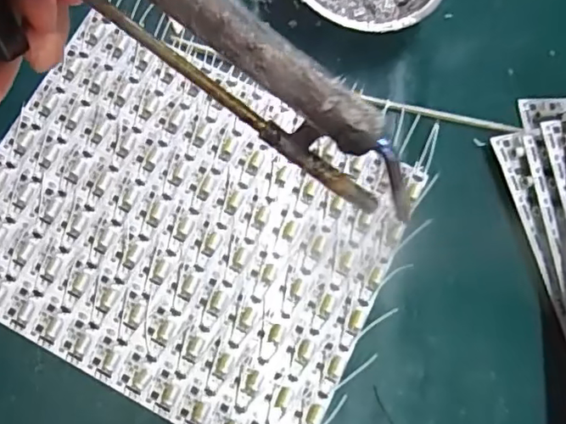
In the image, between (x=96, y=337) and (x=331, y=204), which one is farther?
(x=331, y=204)

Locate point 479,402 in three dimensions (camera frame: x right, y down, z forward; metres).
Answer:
(0.125, 0.129, 0.408)

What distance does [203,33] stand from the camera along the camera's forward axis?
0.421 ft

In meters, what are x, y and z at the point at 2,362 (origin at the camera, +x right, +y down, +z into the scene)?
(-0.188, 0.102, 0.325)

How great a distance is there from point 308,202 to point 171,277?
115mm

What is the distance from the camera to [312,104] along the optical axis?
0.446ft

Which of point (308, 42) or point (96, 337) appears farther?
point (308, 42)

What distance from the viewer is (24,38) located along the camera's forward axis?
0.515 ft

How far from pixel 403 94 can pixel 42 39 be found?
0.34 meters

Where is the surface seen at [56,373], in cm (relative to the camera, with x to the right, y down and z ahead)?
(-15.2, 10.9, 33.4)

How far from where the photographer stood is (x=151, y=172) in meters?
0.38

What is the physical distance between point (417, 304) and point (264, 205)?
125mm

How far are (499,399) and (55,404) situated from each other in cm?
30.1

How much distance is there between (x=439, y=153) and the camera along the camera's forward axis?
1.450ft

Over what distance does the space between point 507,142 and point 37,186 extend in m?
0.35

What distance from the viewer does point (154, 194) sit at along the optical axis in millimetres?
378

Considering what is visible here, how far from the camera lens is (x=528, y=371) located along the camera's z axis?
419 millimetres

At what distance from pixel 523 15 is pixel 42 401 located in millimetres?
523

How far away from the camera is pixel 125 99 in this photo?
387 mm

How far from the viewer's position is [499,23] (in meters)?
0.52

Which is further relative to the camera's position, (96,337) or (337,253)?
(337,253)
